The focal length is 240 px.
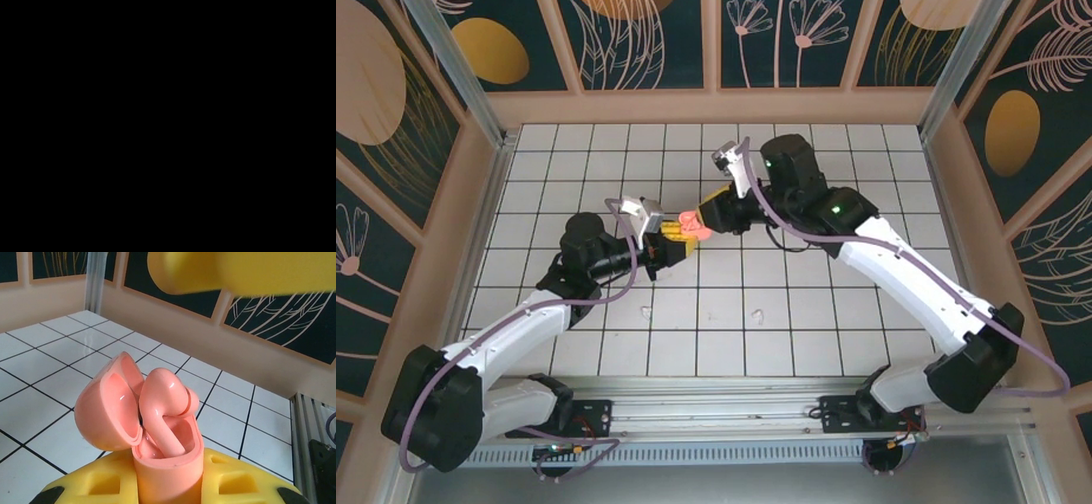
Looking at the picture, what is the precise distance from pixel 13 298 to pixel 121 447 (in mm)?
657

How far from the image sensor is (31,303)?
0.624m

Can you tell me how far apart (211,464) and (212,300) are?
2.249ft

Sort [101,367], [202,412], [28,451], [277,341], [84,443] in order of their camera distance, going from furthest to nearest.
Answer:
1. [277,341]
2. [101,367]
3. [202,412]
4. [84,443]
5. [28,451]

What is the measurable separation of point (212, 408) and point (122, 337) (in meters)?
0.348

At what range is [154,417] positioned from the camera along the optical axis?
7.7 centimetres

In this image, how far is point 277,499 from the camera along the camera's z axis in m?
0.062

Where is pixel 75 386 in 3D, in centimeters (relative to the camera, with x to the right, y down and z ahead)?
(-18.5, 1.7, 48.1)

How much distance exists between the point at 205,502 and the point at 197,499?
0.48 inches

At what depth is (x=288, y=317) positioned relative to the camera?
648 millimetres

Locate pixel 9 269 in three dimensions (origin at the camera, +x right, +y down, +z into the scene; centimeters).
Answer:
(-36.3, -24.8, 53.4)

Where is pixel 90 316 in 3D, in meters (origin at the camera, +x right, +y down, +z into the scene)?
(-0.254, -0.202, 0.781)

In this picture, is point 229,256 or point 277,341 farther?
point 277,341

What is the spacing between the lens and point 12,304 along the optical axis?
0.575 meters

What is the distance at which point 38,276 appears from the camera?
610 mm

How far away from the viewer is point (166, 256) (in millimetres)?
80

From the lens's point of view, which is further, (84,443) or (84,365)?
(84,365)

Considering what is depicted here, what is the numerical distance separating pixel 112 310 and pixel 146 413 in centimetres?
82.5

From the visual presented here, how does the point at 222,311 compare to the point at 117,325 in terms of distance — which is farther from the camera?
the point at 117,325

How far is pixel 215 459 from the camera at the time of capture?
0.272 feet

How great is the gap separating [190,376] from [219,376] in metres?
0.093

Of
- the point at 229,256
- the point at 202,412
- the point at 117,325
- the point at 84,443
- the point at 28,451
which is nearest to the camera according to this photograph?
the point at 229,256

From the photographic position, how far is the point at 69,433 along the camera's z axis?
385 mm
